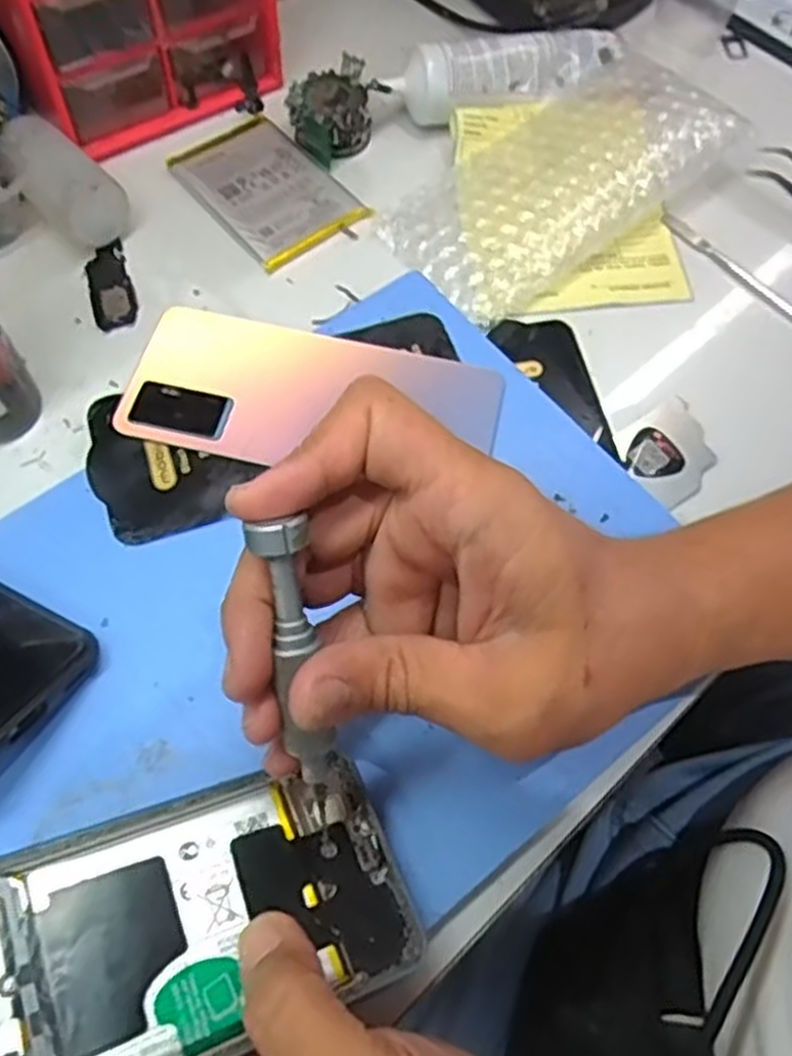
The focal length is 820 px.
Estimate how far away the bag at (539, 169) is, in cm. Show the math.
Edge pixels: (375, 229), (747, 127)
Actual size ≈ 19.2 cm
Apparent size = √((747 - 375)² + (229 - 127)²) = 386 px
Depth = focal length · actual size / apparent size = 820 · 19.2 / 386 = 40.8 cm
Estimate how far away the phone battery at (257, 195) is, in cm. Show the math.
Edge pixels: (166, 161), (371, 213)
Actual size ≈ 10.9 cm
Apparent size = √((371 - 166)² + (213 - 161)²) = 211 px
Depth = focal length · actual size / apparent size = 820 · 10.9 / 211 = 42.4 cm
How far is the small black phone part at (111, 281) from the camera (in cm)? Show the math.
Edge pixels: (98, 248), (121, 328)
Actual size ≈ 4.0 cm
Apparent size = √((121 - 98)² + (328 - 248)²) = 83 px
Depth = focal length · actual size / apparent size = 820 · 4.0 / 83 = 39.5 cm
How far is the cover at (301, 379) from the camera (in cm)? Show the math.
Edge pixels: (135, 369), (494, 440)
Actual size ≈ 16.1 cm
Apparent size = √((494 - 135)² + (440 - 369)²) = 366 px
Depth = focal length · actual size / apparent size = 820 · 16.1 / 366 = 36.1 cm
